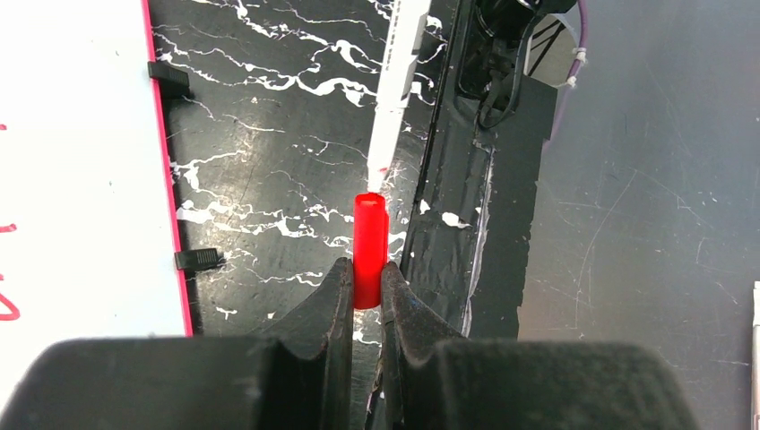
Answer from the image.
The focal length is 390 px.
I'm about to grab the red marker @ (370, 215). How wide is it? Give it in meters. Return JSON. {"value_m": 0.012}
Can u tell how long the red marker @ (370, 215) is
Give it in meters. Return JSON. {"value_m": 0.041}
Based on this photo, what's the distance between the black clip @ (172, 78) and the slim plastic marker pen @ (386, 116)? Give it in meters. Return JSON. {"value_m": 0.258}
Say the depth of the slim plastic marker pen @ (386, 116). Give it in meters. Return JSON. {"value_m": 0.118}
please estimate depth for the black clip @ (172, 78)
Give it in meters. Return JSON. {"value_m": 0.302}
